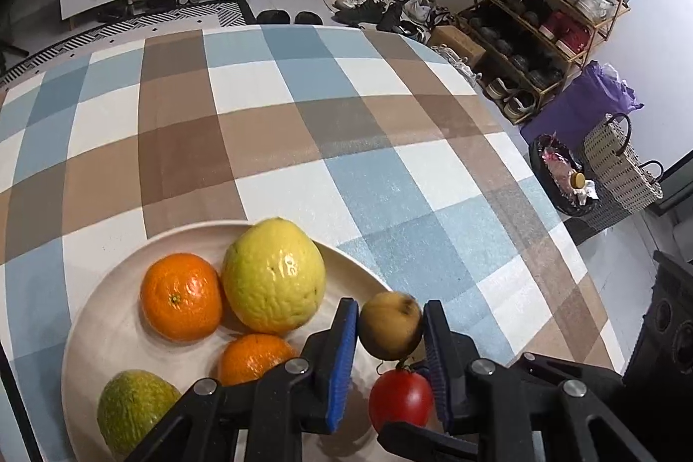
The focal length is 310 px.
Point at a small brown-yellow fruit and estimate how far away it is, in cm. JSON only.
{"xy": [388, 328], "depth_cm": 11.0}
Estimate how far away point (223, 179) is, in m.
0.17
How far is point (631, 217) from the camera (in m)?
1.67
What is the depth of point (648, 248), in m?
1.65
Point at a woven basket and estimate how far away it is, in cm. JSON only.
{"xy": [612, 160], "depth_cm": 76.5}
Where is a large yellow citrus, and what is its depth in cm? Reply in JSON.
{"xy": [272, 272], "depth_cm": 11.3}
